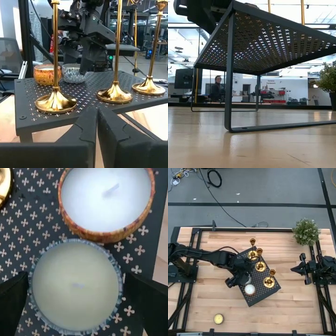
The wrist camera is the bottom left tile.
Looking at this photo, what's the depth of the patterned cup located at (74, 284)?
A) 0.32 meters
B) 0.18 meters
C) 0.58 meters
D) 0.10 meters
D) 0.10 meters
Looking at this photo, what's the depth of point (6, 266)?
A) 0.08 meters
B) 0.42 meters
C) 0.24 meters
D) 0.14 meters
D) 0.14 meters
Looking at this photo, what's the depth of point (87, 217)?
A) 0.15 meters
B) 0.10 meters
B) 0.10 meters
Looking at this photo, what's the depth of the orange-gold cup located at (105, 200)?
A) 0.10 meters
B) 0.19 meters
A) 0.10 meters
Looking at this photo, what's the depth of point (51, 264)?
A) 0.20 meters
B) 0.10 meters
B) 0.10 meters
